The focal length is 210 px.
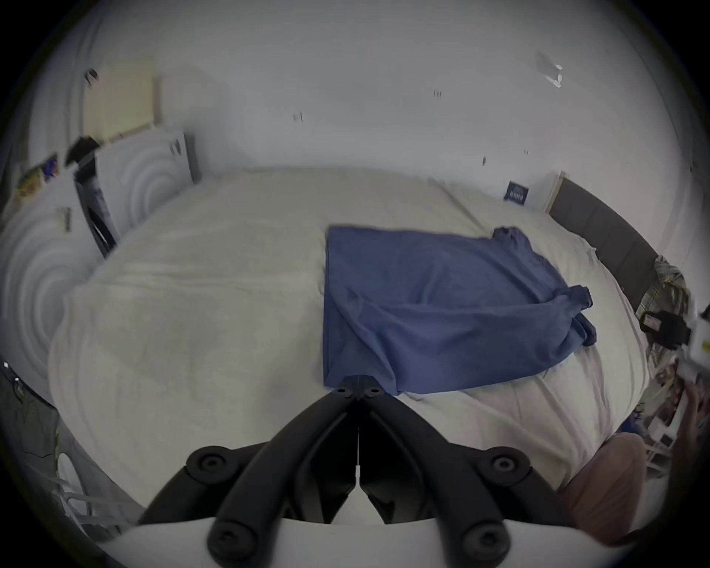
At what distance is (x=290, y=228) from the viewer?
404 mm

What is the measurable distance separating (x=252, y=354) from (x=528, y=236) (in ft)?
2.644

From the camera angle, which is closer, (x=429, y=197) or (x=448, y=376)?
(x=448, y=376)

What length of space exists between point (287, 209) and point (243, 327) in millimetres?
324

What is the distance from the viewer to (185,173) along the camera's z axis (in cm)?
73.3

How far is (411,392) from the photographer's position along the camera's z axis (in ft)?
0.696

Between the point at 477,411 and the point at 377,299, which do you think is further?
the point at 377,299

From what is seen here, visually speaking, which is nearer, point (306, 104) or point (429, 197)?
point (429, 197)

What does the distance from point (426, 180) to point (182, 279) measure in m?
0.871

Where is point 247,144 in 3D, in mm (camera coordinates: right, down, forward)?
(-565, -732, 851)

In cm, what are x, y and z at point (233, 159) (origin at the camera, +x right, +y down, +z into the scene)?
(-66.8, -68.7, 89.9)

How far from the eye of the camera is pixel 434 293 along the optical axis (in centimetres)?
31.7

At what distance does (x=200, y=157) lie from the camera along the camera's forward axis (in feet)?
2.821

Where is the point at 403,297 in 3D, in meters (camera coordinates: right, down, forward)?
(0.070, 0.019, 0.304)

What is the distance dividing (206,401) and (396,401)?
0.214 m

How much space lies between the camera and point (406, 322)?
26.9cm

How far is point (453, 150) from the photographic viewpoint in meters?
0.854

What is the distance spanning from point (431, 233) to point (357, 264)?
214 mm

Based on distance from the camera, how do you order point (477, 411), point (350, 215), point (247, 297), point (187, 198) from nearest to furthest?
1. point (477, 411)
2. point (247, 297)
3. point (350, 215)
4. point (187, 198)

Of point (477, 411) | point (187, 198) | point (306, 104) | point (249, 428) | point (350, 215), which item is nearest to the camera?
point (249, 428)

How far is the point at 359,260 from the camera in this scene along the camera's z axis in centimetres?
35.1

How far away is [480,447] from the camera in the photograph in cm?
16.6

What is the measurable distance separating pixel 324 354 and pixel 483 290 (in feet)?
0.972
